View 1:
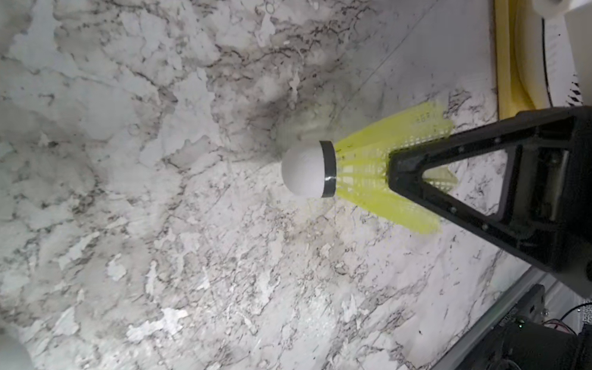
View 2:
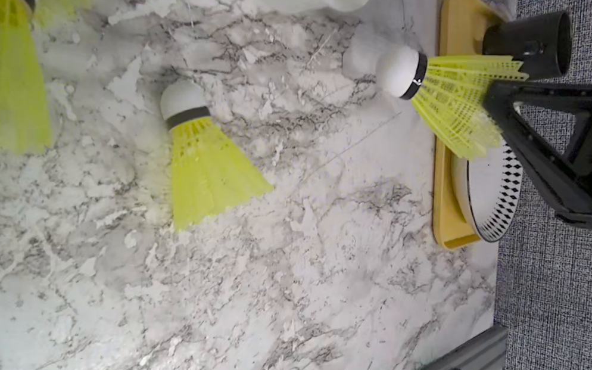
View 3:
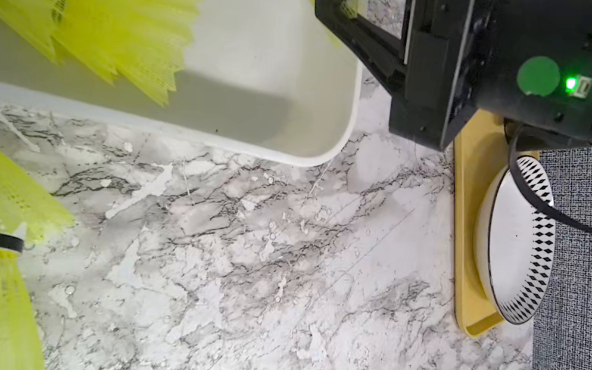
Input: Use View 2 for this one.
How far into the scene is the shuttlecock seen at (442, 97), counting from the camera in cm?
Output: 23.1
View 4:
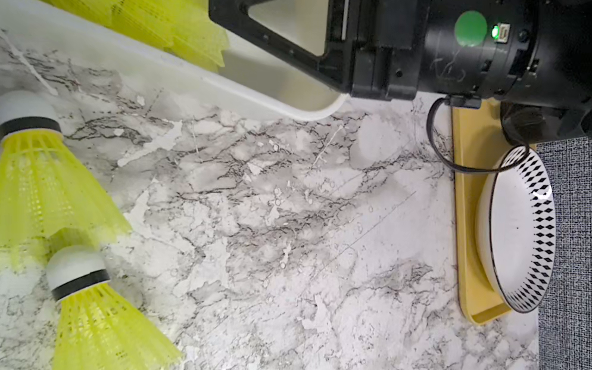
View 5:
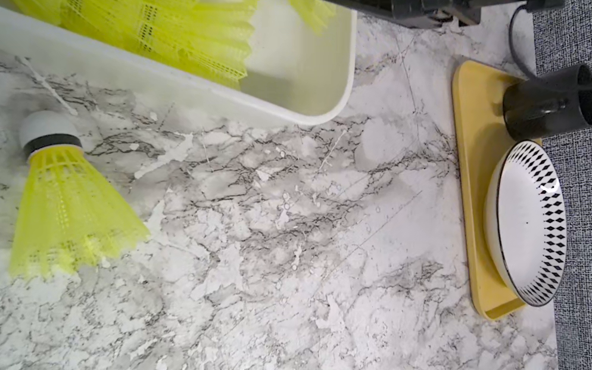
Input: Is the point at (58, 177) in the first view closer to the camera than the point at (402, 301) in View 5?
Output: yes
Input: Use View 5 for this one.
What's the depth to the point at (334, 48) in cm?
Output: 31.4
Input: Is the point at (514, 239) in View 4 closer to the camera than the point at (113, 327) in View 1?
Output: no
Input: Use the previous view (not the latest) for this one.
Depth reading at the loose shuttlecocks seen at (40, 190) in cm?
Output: 19.7
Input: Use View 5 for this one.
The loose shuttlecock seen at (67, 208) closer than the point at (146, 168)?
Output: yes
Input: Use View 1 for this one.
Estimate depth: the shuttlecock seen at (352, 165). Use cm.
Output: 18.0
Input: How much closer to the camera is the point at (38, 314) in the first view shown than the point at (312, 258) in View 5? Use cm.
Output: 18.3
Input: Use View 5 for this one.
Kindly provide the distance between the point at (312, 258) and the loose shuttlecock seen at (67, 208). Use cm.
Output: 18.7
